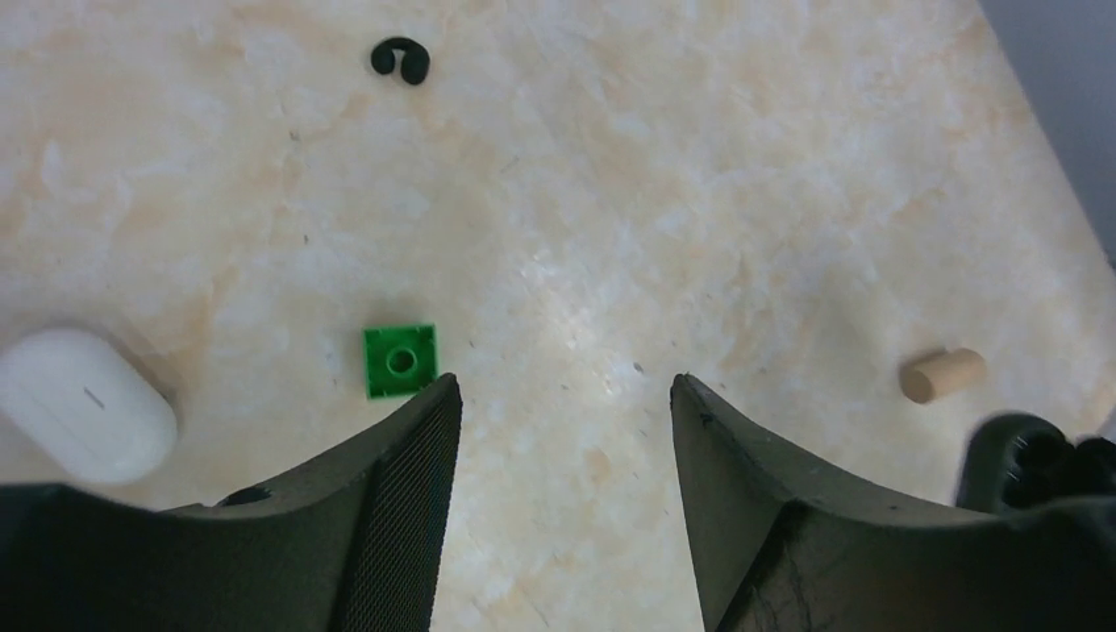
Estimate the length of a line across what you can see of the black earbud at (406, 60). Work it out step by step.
Actual size: about 2.7 cm
Edges: (372, 48), (428, 68)
Apparent size = sqrt((428 - 372)^2 + (68 - 48)^2) = 59 px
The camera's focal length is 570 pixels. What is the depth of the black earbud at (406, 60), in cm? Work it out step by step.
Distance = focal length * actual size / apparent size = 570 * 2.7 / 59 = 26.1 cm
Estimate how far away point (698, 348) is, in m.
0.329
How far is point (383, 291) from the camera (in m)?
0.272
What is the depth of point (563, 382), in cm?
30.1
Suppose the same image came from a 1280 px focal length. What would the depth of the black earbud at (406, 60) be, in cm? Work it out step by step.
Distance = focal length * actual size / apparent size = 1280 * 2.7 / 59 = 58.6 cm
